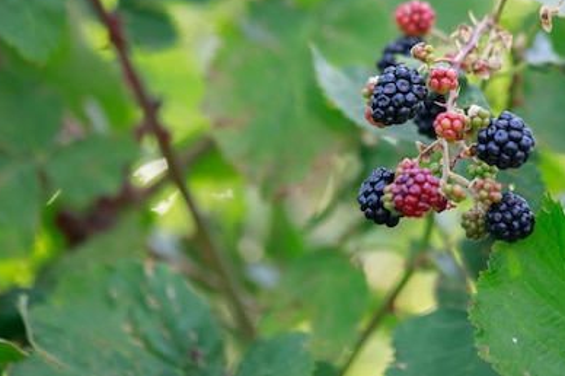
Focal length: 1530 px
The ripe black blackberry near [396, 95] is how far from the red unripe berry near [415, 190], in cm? approx. 3.0 cm
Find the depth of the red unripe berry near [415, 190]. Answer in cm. approx. 46.3 cm
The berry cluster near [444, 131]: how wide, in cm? approx. 5.3 cm
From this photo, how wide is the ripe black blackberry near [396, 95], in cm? approx. 1.6 cm
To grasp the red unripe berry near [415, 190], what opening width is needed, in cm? approx. 1.8 cm
